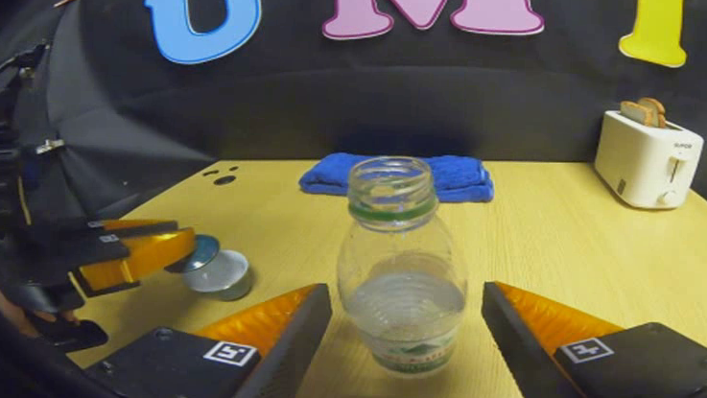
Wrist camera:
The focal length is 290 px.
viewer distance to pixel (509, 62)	38.9 cm
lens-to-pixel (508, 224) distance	36.1 cm
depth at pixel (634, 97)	31.4 cm
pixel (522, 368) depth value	7.6 cm
